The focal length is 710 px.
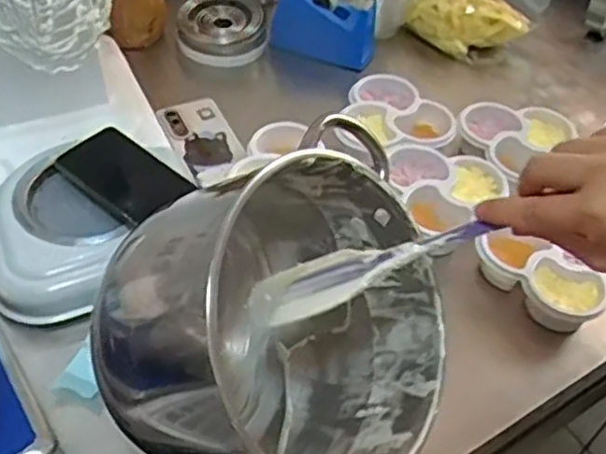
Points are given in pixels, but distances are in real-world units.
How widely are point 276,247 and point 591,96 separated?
1.773 ft

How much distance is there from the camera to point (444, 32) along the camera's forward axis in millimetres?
964

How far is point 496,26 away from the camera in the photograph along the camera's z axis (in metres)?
1.00

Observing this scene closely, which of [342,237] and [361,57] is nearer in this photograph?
[342,237]

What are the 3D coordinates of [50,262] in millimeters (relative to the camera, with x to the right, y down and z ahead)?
(-240, 33, 680)

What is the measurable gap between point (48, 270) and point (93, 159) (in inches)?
5.82

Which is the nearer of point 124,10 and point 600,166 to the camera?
point 600,166

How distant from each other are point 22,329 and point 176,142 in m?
0.27

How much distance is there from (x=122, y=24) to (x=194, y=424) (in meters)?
0.64

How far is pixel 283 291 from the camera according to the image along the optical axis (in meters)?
0.48

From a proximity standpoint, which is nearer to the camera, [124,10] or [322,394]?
[322,394]

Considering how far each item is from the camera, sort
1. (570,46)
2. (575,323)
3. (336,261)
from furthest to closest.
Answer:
(570,46) → (575,323) → (336,261)

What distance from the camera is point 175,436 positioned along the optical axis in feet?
1.62

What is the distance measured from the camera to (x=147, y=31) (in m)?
0.96

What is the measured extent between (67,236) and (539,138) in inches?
21.74

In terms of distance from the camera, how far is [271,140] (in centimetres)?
83.4

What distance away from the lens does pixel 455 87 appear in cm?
100.4

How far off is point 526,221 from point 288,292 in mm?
162

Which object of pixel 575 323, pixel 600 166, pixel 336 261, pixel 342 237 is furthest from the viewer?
pixel 575 323

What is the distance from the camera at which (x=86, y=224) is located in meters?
0.71

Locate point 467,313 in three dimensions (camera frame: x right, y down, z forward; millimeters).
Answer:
(169, 89, 722)

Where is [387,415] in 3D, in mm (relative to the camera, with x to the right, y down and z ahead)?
(66, 146, 546)

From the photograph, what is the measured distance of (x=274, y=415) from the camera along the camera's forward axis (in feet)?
2.04
